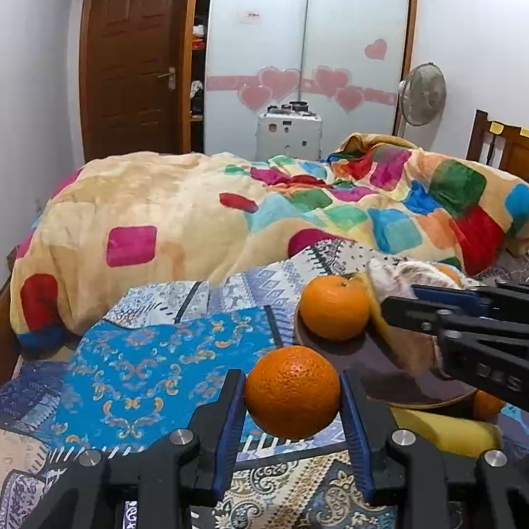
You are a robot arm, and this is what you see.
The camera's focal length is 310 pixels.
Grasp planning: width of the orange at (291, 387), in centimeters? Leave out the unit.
3.5
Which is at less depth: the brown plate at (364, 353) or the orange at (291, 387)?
orange
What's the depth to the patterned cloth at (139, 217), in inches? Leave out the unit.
20.2
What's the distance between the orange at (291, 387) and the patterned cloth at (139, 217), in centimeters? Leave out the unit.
52.9
